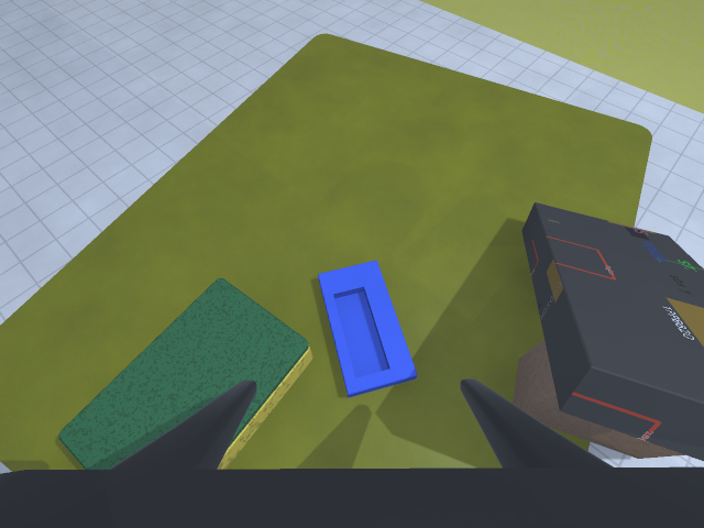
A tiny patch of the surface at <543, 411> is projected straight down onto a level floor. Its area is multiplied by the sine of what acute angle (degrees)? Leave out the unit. 0
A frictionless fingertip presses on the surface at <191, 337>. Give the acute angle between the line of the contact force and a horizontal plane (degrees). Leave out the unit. 90
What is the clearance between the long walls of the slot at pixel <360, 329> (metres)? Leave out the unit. 0.020
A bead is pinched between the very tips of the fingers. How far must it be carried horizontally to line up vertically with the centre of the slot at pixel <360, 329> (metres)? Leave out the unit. 0.043
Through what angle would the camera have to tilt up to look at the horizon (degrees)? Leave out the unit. 59
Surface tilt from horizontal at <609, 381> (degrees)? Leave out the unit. 60
